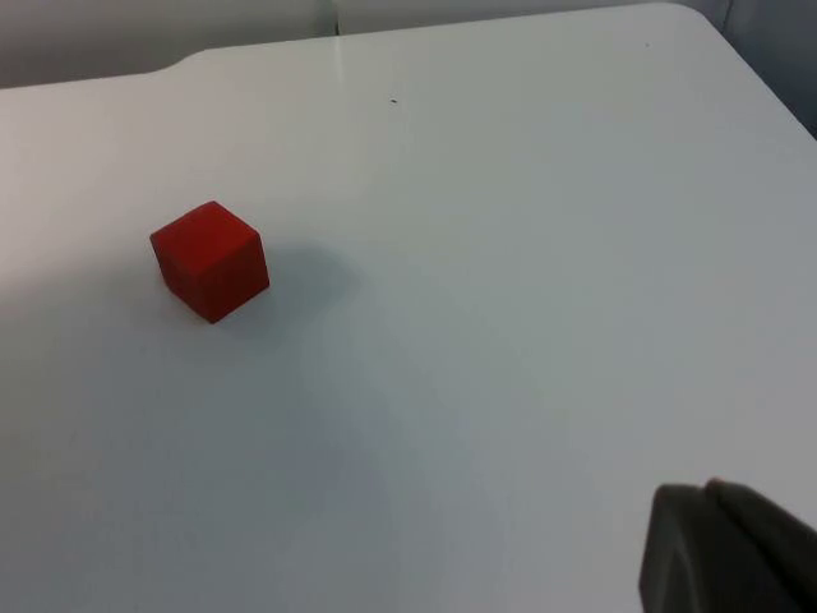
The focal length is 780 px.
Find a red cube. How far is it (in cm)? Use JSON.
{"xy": [211, 259], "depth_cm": 47.7}
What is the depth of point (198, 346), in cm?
49.7
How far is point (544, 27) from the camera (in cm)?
75.1
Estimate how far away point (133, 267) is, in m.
0.544
